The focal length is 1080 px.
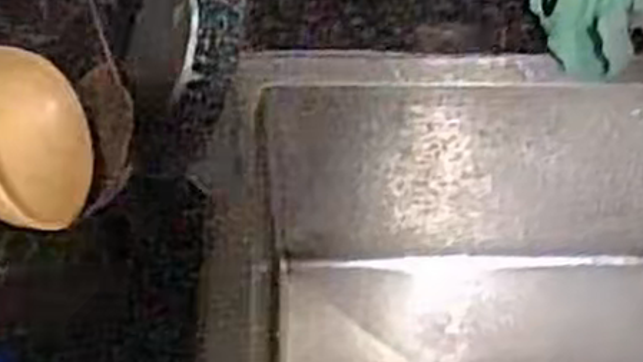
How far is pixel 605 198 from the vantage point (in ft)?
2.509

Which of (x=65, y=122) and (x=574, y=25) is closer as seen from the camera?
(x=65, y=122)

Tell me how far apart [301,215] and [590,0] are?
245mm

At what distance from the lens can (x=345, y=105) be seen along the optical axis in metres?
0.701

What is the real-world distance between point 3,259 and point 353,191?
25.0 cm

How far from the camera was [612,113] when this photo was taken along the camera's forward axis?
68.5cm

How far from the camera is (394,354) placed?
2.594 feet

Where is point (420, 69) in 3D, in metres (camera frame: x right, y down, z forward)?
(0.063, -0.070, 0.684)

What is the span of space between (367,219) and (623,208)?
188 millimetres

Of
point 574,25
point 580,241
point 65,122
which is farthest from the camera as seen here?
point 580,241

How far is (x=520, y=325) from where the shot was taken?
0.779 m

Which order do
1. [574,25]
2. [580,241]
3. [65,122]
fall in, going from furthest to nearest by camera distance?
[580,241] → [574,25] → [65,122]

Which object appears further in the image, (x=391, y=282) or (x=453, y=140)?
(x=391, y=282)

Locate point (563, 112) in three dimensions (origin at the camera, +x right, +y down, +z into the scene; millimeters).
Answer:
(156, -44, 687)

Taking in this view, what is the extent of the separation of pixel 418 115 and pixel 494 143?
58 mm

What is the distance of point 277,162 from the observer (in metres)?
0.724

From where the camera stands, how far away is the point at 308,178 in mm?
737

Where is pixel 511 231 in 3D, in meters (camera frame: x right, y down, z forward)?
(0.141, 0.037, 0.791)

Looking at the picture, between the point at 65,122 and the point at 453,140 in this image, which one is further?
the point at 453,140

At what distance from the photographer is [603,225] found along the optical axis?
2.579ft

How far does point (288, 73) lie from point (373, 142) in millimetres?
73

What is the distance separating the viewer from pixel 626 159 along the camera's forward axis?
28.50 inches

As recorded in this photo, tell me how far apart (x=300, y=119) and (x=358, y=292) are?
0.169 meters
